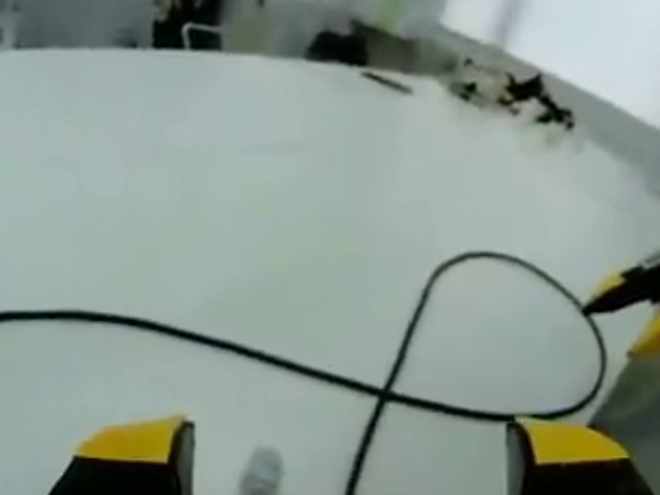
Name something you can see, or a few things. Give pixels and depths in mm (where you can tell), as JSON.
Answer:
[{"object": "cable", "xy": [385, 391]}, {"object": "gland", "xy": [261, 476], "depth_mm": 268}]

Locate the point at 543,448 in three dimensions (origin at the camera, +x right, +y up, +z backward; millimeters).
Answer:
(47, -46, -88)

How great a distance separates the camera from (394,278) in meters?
0.50

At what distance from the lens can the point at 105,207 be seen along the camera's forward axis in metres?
0.46

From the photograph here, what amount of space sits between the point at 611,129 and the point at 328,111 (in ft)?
6.16

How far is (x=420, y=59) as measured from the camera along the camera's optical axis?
2.31 m

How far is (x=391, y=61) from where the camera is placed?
95.77 inches

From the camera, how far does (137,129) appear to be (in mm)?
638

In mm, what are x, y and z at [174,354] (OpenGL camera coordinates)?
(-118, -83, -331)

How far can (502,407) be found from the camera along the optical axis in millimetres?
373

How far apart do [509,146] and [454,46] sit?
174.2cm

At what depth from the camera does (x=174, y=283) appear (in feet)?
1.30

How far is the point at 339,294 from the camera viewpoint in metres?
0.45

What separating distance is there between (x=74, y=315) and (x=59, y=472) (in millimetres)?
137

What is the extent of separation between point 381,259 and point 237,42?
8.695 ft

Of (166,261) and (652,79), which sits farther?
(652,79)

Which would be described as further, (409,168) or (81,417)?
(409,168)

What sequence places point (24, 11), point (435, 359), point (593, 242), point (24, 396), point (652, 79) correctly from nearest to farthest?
point (24, 396), point (435, 359), point (593, 242), point (24, 11), point (652, 79)
